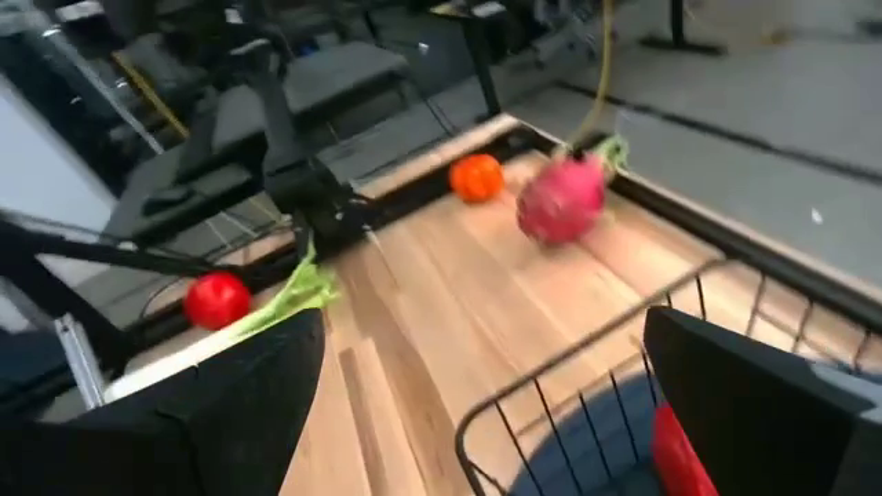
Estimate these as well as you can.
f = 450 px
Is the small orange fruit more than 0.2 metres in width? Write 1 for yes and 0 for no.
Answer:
0
